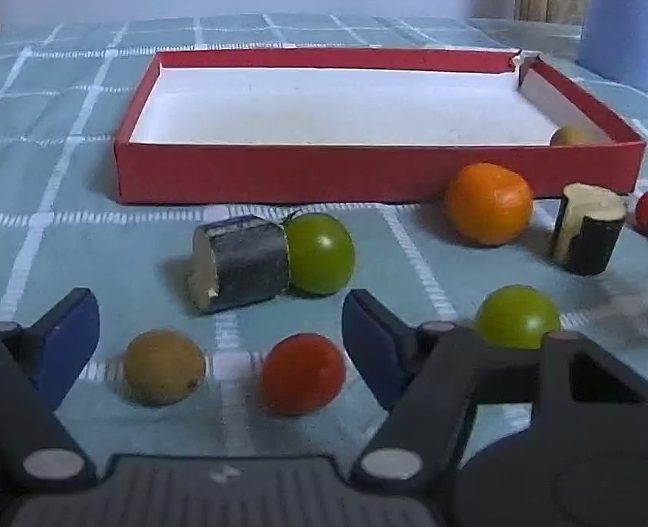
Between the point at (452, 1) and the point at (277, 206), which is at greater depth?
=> The point at (452, 1).
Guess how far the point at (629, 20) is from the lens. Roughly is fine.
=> 52 cm.
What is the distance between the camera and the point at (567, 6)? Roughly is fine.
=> 102 cm.
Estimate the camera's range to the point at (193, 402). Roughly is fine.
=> 19 cm.
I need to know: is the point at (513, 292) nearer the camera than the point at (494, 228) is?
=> Yes.
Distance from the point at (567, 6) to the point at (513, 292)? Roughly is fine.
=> 106 cm.
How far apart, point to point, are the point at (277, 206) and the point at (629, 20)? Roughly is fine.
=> 47 cm.
